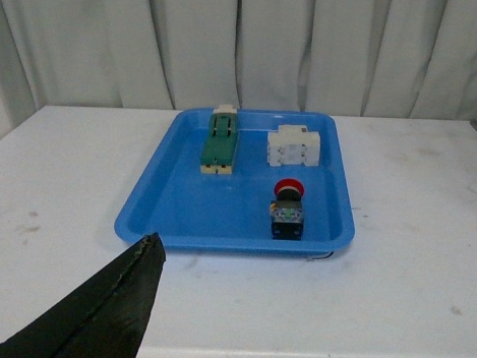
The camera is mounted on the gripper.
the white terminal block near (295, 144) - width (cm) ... 7.5
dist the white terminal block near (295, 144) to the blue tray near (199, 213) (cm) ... 16.8
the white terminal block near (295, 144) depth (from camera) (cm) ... 58.5
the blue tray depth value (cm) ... 50.8
